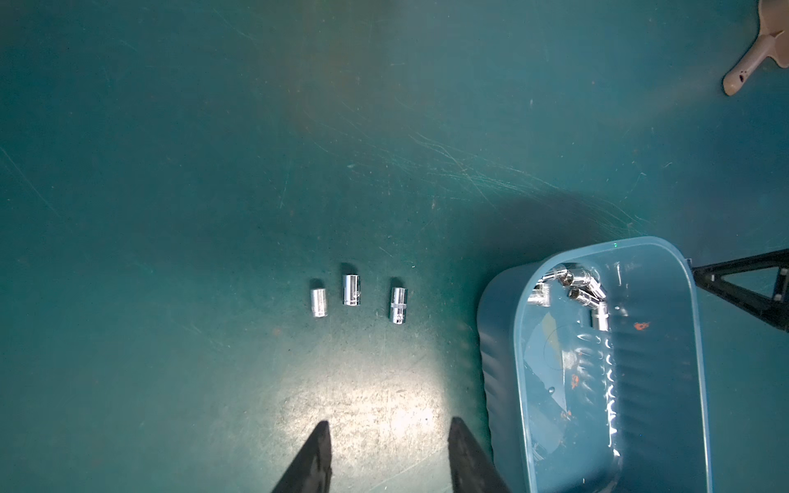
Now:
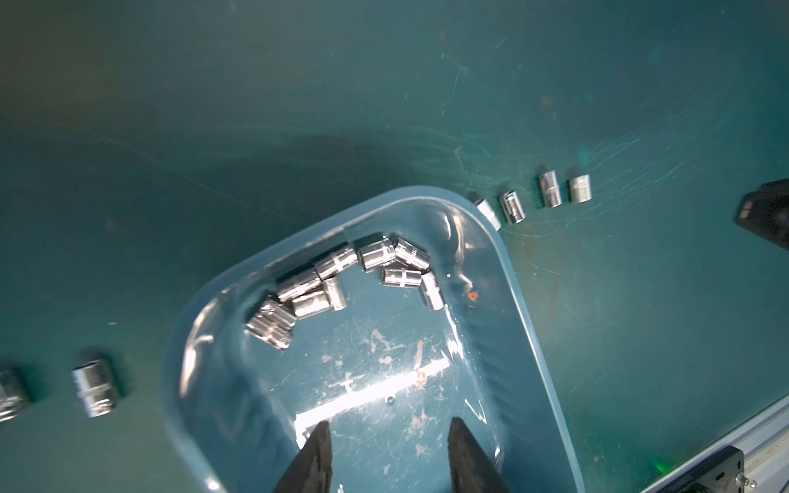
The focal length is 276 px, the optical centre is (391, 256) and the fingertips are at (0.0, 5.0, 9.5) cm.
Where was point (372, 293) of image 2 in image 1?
[562, 303]
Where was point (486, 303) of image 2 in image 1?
[656, 332]
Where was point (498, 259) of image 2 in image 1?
[689, 298]
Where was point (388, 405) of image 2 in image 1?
[548, 393]
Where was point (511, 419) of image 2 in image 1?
[640, 437]
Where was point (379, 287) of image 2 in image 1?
[566, 300]
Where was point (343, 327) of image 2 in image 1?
[541, 320]
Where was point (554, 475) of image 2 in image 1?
[682, 487]
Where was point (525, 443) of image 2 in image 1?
[652, 458]
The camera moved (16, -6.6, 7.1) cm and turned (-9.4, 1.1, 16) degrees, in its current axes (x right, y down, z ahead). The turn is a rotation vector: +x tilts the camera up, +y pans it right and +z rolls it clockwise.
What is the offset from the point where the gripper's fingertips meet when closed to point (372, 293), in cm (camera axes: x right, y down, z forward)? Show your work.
Same point in image 1: (562, 303)
Lens distortion: small
With the camera's turn undone = (562, 303) rotated by (9.4, -1.1, -16) degrees = (555, 210)
Disparity in x = 555 − 372 = 183 px
Pixels from centre = 555 − 391 = 164 px
Depth = (focal length × move right − pixels from centre × move ahead) ÷ disparity = (276 × 16 − 164 × 7.1) ÷ 183 = (4416 − 1164.4) ÷ 183 = 3251.6 ÷ 183 = 17.8 cm
Right of the camera = (x − centre x) × depth ÷ focal length = (372 − 391) × 17.8 ÷ 276 = -1.2 cm
Down from the camera = (y − centre y) × depth ÷ focal length = (293 − 256) × 17.8 ÷ 276 = 2.4 cm
From the fingertips = (right, down, depth) − fingertips = (-1.2, 2.4, 17.8) − (0.0, 5.0, 9.5) = (-1.2, -2.6, 8.3) cm
Between the fingers? no
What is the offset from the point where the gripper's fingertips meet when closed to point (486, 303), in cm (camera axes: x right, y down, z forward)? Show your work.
Same point in image 1: (656, 332)
Lens distortion: small
With the camera's turn undone = (656, 332) rotated by (9.4, -1.1, -16) degrees = (648, 212)
Disparity in x = 648 − 486 = 162 px
Pixels from centre = 648 − 391 = 257 px
Depth = (focal length × move right − pixels from centre × move ahead) ÷ disparity = (276 × 16 − 257 × 7.1) ÷ 162 = (4416 − 1824.7) ÷ 162 = 2591.3 ÷ 162 = 16.0 cm
Right of the camera = (x − centre x) × depth ÷ focal length = (486 − 391) × 16.0 ÷ 276 = 5.5 cm
Down from the camera = (y − centre y) × depth ÷ focal length = (303 − 256) × 16.0 ÷ 276 = 2.7 cm
From the fingertips = (right, down, depth) − fingertips = (5.5, 2.7, 16.0) − (0.0, 5.0, 9.5) = (5.5, -2.3, 6.5) cm
Between the fingers? no
